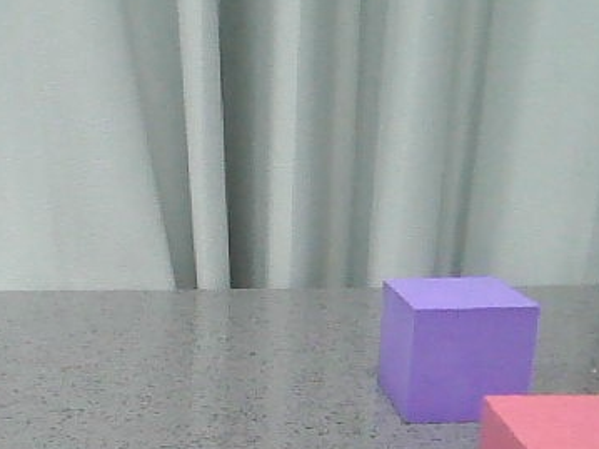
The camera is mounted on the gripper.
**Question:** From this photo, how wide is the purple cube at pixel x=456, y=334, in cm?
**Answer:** 7.9cm

